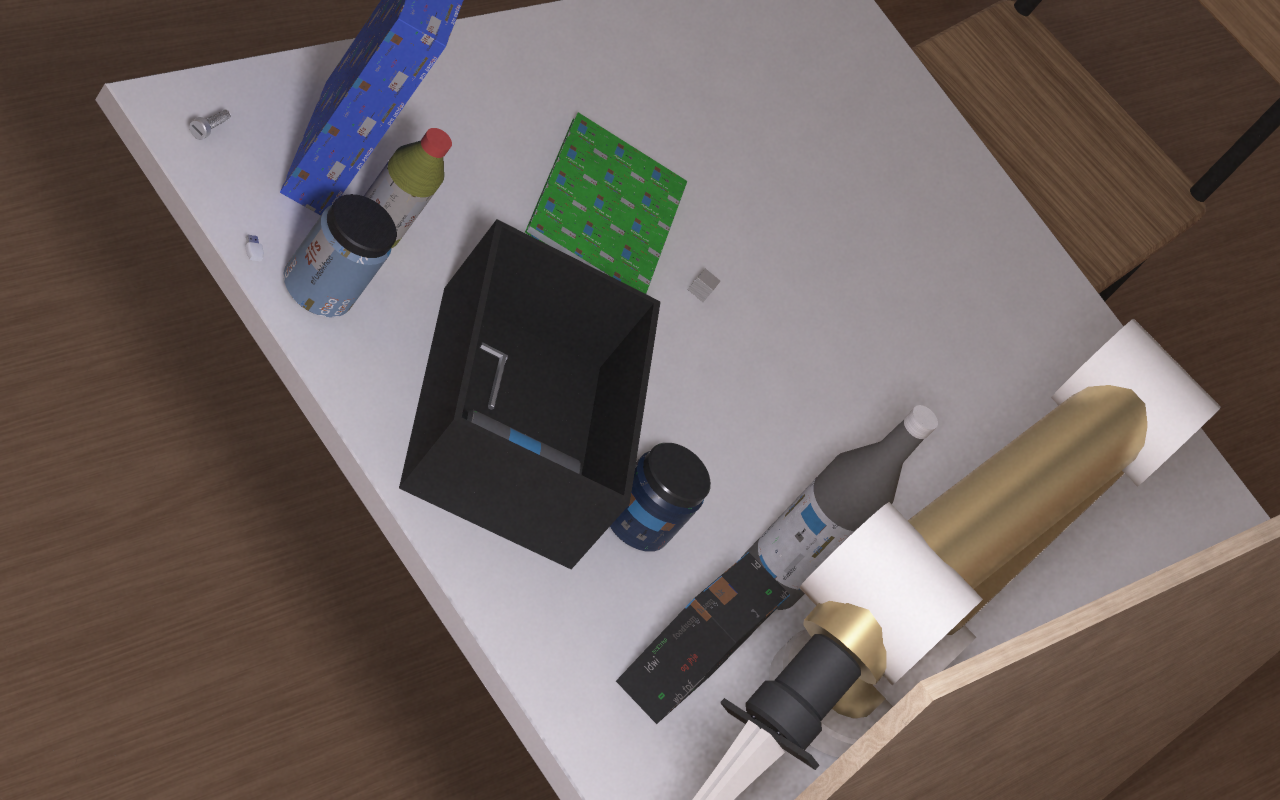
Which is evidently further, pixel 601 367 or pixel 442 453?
pixel 601 367

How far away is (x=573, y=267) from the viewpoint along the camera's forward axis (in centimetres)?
331.0

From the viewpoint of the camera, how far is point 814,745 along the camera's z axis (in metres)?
3.224

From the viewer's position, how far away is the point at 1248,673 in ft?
12.939

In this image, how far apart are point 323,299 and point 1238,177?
277.8 cm

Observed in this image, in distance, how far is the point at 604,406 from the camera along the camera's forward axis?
3.329 metres

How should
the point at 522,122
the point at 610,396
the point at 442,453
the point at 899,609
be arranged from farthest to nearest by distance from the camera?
the point at 522,122
the point at 610,396
the point at 442,453
the point at 899,609

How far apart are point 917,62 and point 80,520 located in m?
1.232

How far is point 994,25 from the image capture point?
15.076 feet

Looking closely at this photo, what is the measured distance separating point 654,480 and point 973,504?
0.498 meters

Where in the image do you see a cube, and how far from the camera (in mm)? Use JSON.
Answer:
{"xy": [704, 285], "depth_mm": 3557}

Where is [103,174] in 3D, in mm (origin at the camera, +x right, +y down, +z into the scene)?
(-707, -297, 4134)

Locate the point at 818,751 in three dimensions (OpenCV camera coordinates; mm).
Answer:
(184, 362, 3232)

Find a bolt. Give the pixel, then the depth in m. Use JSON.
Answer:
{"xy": [206, 125], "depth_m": 3.289}

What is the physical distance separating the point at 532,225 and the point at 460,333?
30.8 cm

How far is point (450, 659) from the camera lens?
3.936 m

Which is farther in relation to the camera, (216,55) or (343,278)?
(216,55)

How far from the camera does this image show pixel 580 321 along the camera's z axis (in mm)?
3364

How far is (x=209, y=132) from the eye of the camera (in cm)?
329.5
